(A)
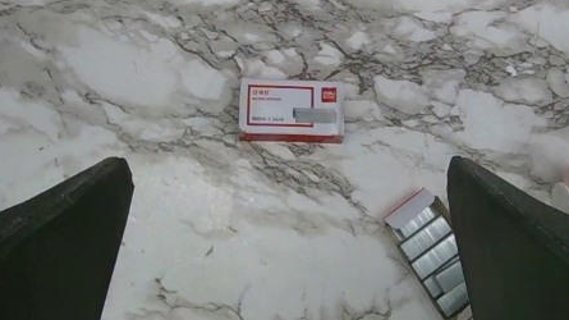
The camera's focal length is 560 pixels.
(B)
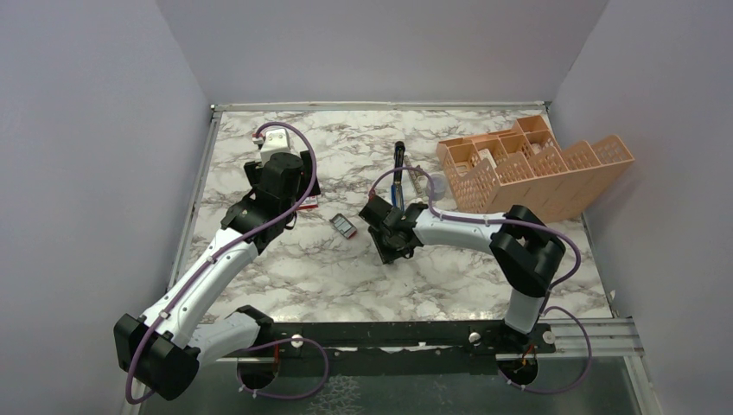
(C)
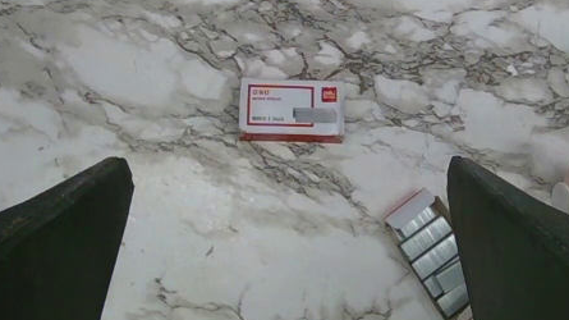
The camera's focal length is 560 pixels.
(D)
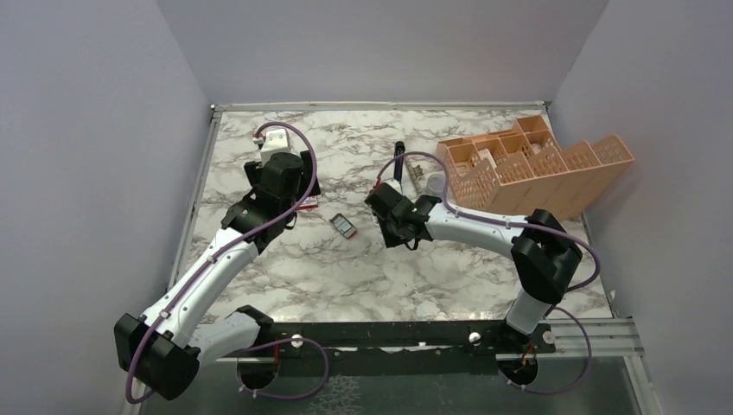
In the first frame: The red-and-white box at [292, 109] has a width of 3.9 centimetres.
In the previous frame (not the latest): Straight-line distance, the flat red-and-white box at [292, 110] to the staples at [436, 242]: 12.6 centimetres.
